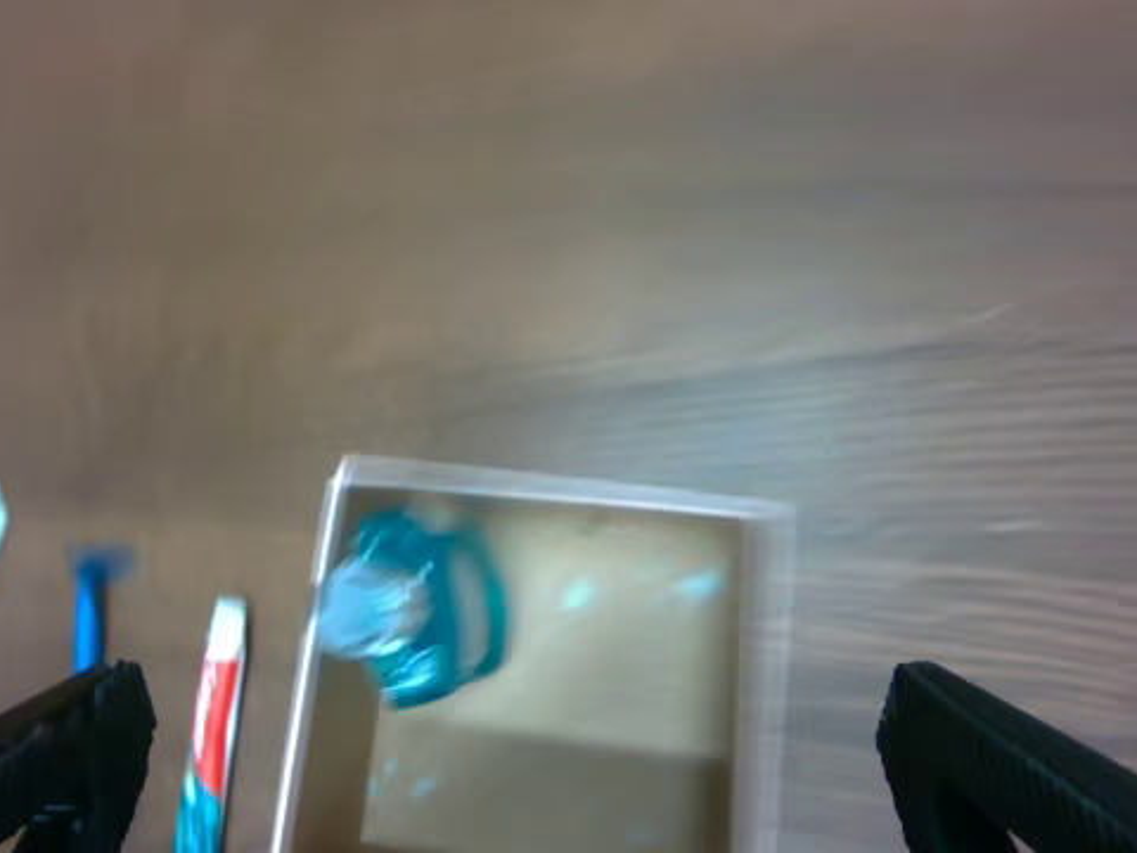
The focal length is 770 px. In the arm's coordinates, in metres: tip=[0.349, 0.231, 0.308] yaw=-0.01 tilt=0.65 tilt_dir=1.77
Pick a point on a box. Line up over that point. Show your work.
Box: at (602, 749)
Spot straight below the gripper: (602, 610)
Error right in the picture ≈ -0.001 m
Error up in the picture ≈ -0.068 m
Picture right, in the arm's axes = (cos(yaw), sin(yaw)) = (cos(-0.01), sin(-0.01)) = (1.000, -0.010)
Picture up, in the arm's axes = (-sin(yaw), cos(yaw)) = (0.010, 1.000)
Move = error right · picture right + error up · picture up = -0.001 · (1.000, -0.010) + (-0.068) · (0.010, 1.000) = (-0.002, -0.068) m
Target = tip + move = (0.349, 0.231) + (-0.002, -0.068) = (0.347, 0.163) m
Length of the move = √((-0.002)² + (-0.068)²) = 0.068 m
Lined up before moving (within 0.02 m)? 0.068 ≥ 0.02, so no
